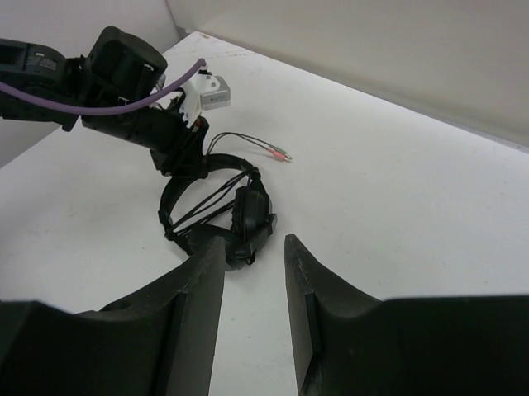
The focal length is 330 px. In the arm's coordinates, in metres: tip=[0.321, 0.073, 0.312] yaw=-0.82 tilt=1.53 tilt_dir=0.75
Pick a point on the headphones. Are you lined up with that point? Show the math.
Headphones: pixel (254, 220)
Where the gripper would land if lowered vertically: (308, 368)
Gap right in the picture ≈ -0.052 m
Gap up in the picture ≈ 0.172 m
Picture right, in the arm's axes = (cos(yaw), sin(yaw)) = (cos(-0.82), sin(-0.82)) = (0.682, -0.731)
Picture up, in the arm's axes = (-sin(yaw), cos(yaw)) = (0.731, 0.682)
Move = gap right × picture right + gap up × picture up = -0.052 × (0.682, -0.731) + 0.172 × (0.731, 0.682) = (0.090, 0.155) m
New position = tip + move = (0.321, 0.073) + (0.090, 0.155) = (0.411, 0.228) m
Length of the move = √(0.090² + 0.155²) = 0.179 m
Lined up (within 0.02 m)? 0.179 ≥ 0.02, so no
